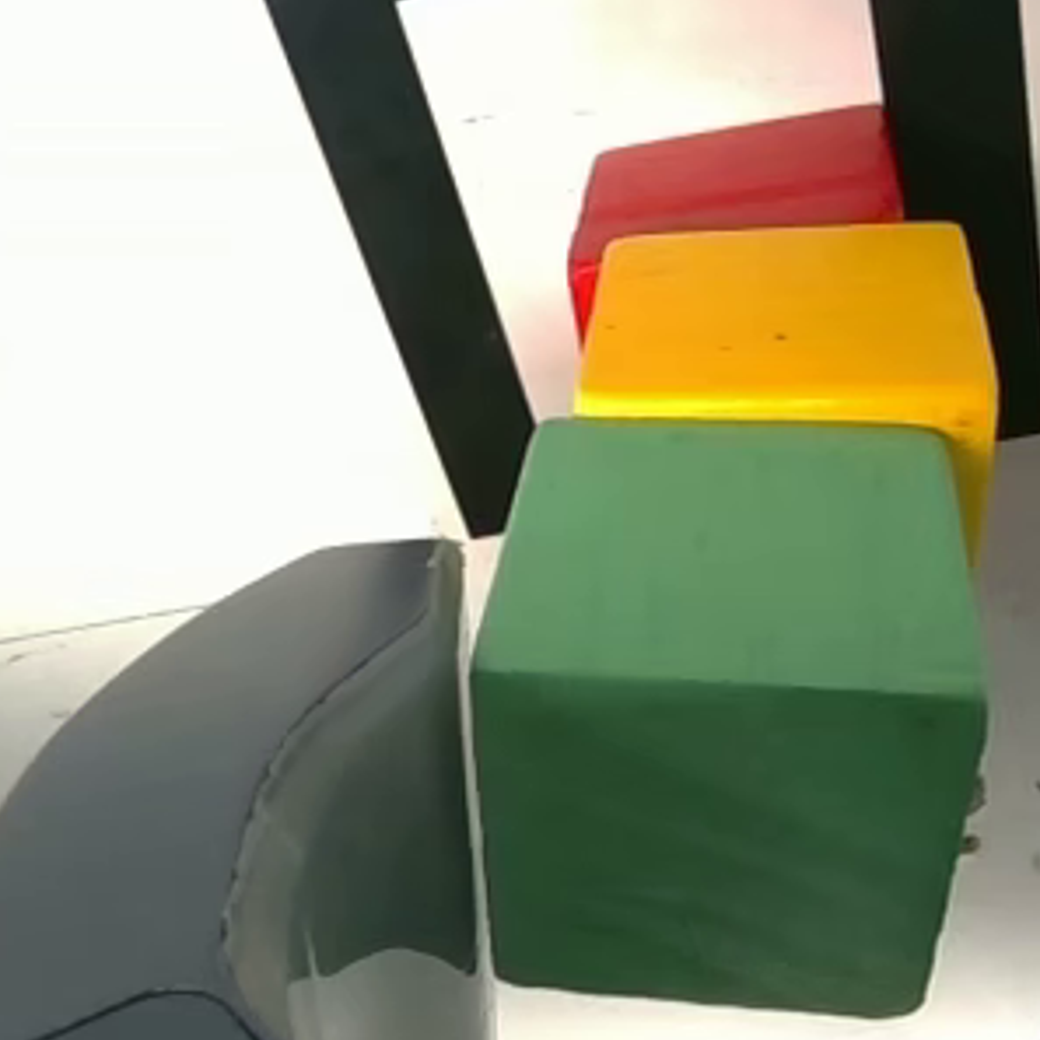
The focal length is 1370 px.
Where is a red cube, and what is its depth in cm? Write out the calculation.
Position in the image: (817, 169)
Edge pixels: (573, 251), (889, 136)
Size in the image = √((889 − 573)² + (251 − 136)²) = 336 px
True size ≈ 4.5 cm
Depth = focal length × true size ÷ size in the image = 1370 × 4.5 ÷ 336 = 18.3 cm
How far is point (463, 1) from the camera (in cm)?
18.8
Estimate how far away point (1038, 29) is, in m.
0.178
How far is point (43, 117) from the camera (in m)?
0.209
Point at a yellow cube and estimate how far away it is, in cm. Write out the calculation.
Position in the image: (730, 327)
Edge pixels: (597, 309), (996, 400)
Size in the image = √((996 − 597)² + (400 − 309)²) = 409 px
True size ≈ 4.4 cm
Depth = focal length × true size ÷ size in the image = 1370 × 4.4 ÷ 409 = 14.7 cm
